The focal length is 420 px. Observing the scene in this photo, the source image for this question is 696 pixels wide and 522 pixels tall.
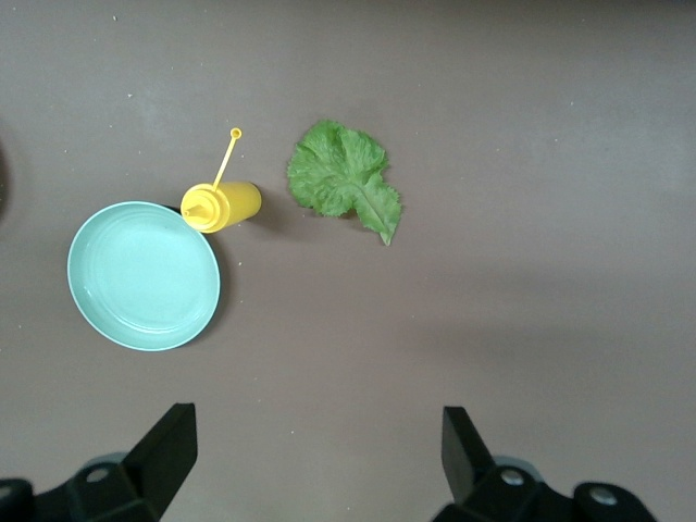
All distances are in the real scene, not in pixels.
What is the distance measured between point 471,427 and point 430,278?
0.432 m

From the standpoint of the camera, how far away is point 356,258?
1.819 ft

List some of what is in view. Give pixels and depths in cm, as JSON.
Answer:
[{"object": "green lettuce leaf", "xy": [346, 179], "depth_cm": 52.6}, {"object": "mint-green plate", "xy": [145, 275], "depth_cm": 55.8}, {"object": "yellow squeeze bottle", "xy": [223, 206], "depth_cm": 40.9}]

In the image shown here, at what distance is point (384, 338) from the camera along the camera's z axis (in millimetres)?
575

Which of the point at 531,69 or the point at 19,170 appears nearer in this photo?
the point at 531,69

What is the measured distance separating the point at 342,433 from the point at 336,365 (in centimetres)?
10.5

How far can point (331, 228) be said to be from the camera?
54.8 cm

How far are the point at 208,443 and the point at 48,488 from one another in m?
0.265

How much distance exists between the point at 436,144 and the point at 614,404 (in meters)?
0.440

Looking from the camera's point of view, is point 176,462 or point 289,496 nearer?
point 176,462

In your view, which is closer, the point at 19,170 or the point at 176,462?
the point at 176,462

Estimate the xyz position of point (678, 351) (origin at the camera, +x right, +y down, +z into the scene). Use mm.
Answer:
(446, 121, 569)

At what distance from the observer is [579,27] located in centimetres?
49.3

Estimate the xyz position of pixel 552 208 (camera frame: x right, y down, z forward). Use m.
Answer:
(0.258, -0.070, 0.535)

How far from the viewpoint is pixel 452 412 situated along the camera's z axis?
14.1cm

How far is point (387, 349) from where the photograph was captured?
0.578m

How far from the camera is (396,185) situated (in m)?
0.534

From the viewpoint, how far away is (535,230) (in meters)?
0.541
